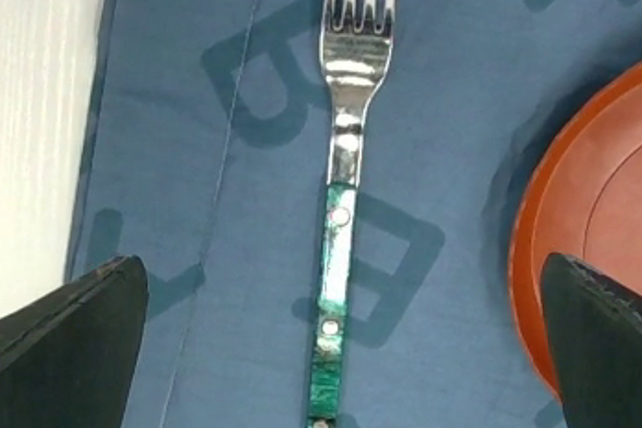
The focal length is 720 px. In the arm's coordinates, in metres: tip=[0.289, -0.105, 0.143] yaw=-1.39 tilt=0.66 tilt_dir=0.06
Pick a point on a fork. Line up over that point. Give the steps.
Fork: pixel (356, 32)
Going straight down, the gripper lands at: (312, 162)
Error right in the image ≈ 0.016 m
Error up in the image ≈ 0.048 m
Image right, in the arm's axes = (cos(yaw), sin(yaw)) = (cos(-1.39), sin(-1.39)) = (0.180, -0.984)
Image up, in the arm's axes = (-sin(yaw), cos(yaw)) = (0.984, 0.180)
Move = error right × image right + error up × image up = 0.016 × (0.180, -0.984) + 0.048 × (0.984, 0.180) = (0.050, -0.007) m
Target = tip + move = (0.289, -0.105) + (0.050, -0.007) = (0.339, -0.112) m
Length of the move = √(0.050² + (-0.007)²) = 0.050 m
Lined up before the move (within 0.02 m)? 0.050 ≥ 0.02, so no
